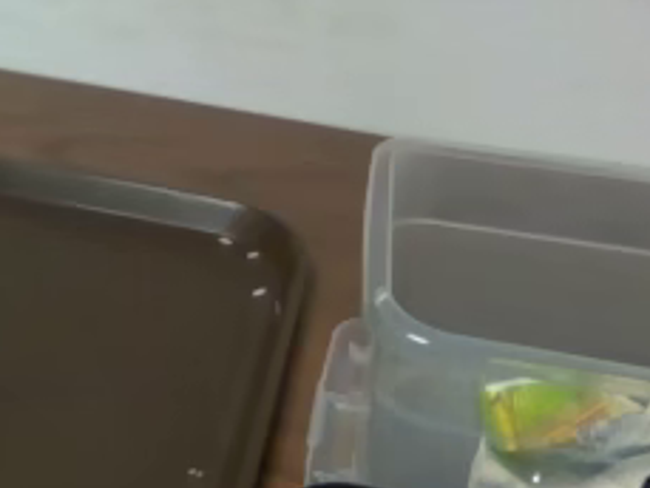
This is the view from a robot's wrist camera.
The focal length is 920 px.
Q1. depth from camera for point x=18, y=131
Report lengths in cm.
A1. 54.9

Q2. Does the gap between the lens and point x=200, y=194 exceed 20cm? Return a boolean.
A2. true

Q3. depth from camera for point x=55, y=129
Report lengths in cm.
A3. 56.0

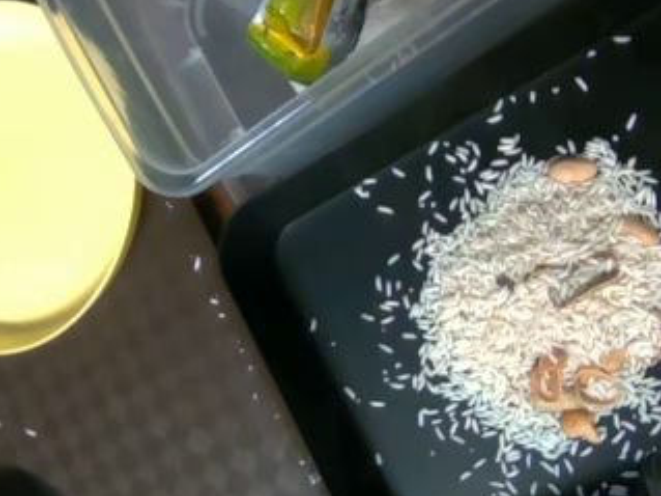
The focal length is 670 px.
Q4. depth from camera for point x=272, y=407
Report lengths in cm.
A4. 31.6

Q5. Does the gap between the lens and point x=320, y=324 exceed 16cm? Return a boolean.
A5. true

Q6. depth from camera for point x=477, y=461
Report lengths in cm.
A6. 28.8

